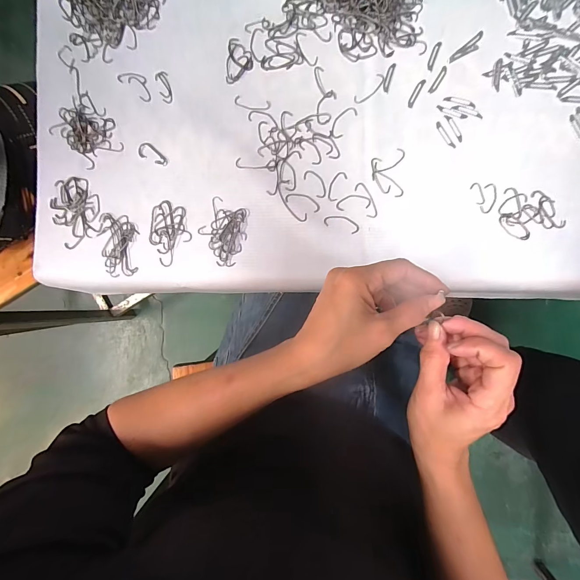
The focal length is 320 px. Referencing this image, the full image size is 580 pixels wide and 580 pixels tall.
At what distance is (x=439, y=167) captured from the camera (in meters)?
0.34

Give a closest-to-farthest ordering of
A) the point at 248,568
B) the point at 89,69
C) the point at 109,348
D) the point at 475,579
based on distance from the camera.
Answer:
1. the point at 475,579
2. the point at 248,568
3. the point at 89,69
4. the point at 109,348

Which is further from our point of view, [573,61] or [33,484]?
[573,61]

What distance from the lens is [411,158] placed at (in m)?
0.35

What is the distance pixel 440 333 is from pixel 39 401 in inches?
60.79

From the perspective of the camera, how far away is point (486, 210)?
34.1 centimetres

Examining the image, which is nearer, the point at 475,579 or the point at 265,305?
the point at 475,579

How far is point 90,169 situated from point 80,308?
3.447 ft

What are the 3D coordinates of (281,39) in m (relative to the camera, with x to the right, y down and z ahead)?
(-0.010, -0.286, 0.359)

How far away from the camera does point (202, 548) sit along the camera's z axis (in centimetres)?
28.8

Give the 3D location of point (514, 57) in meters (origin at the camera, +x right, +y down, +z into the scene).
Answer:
(0.242, -0.250, 0.339)

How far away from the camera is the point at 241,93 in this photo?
1.187ft

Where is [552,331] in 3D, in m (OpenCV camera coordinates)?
(0.908, 0.145, 1.091)

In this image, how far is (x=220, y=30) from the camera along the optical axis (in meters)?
0.36

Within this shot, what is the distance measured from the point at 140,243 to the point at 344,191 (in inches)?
9.53

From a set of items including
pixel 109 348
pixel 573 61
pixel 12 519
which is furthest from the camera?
pixel 109 348

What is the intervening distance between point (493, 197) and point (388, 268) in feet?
0.67

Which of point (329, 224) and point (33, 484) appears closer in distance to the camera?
point (33, 484)

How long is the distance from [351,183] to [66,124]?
34.3 cm

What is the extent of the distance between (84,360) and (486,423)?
1422mm

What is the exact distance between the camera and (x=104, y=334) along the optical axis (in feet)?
3.96

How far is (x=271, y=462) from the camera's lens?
1.113 ft

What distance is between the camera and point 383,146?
0.35 m
